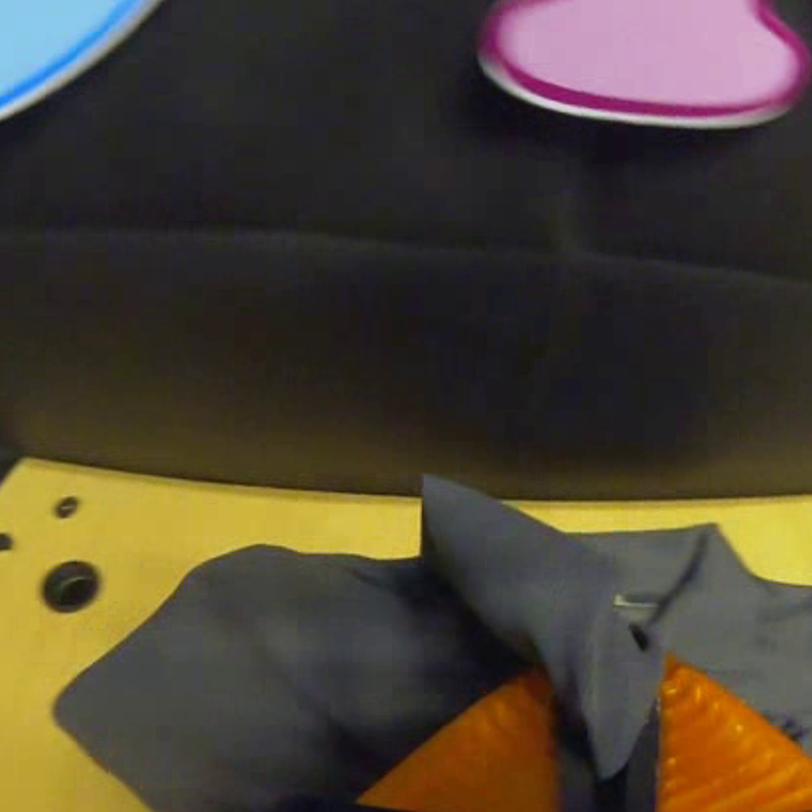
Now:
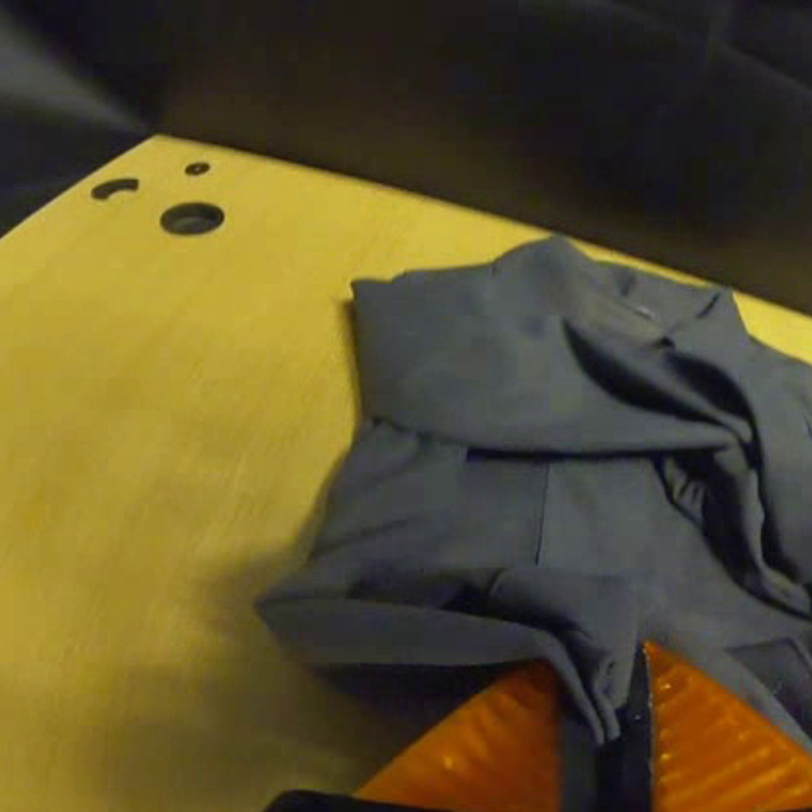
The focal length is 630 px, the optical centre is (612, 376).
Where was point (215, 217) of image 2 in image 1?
[94, 580]
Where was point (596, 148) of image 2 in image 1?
[478, 416]
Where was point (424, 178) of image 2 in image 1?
[300, 477]
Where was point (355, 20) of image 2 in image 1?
[111, 333]
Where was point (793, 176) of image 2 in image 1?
[757, 379]
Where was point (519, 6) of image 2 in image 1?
[276, 274]
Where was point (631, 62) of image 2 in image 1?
[465, 306]
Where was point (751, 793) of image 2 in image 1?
on the gripper
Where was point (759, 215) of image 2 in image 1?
[728, 431]
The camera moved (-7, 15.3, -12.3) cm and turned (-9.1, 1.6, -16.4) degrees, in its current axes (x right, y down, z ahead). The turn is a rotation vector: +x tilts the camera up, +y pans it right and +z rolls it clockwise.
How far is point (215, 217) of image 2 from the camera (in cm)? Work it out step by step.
Match in image 1: (94, 580)
Lens distortion: too large to triangulate
Depth by eye ≈ 43.8 cm
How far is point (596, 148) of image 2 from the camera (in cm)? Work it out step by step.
Match in image 1: (478, 416)
Lens distortion: too large to triangulate
Depth by eye ≈ 47.4 cm
